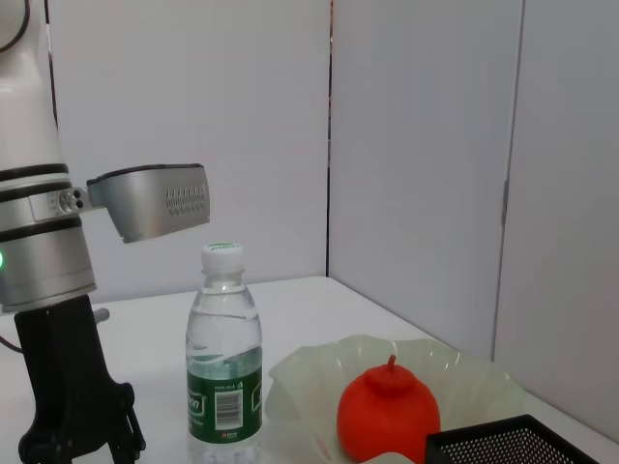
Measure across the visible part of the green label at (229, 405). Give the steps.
Physical size ~ 5.6 cm
Endpoints: (188, 407), (261, 404)
Size in pixels = sqrt((261 - 188)**2 + (407 - 404)**2) = 73 px
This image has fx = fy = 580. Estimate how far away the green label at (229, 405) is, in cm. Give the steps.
Depth = focal length * physical size / size in pixels = 580 * 5.6 / 73 = 44.5 cm
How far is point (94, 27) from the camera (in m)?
0.76
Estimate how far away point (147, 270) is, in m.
0.87
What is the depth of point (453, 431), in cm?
32.7
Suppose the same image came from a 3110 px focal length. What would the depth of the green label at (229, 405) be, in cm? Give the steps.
Depth = focal length * physical size / size in pixels = 3110 * 5.6 / 73 = 238.6 cm
